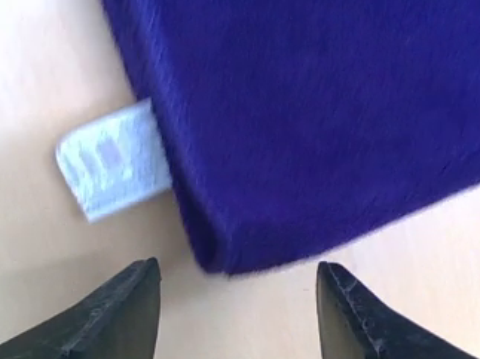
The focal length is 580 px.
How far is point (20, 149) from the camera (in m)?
0.152
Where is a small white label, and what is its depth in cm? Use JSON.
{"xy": [110, 156], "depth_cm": 15.9}
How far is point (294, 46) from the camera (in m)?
0.159
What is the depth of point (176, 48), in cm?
14.7
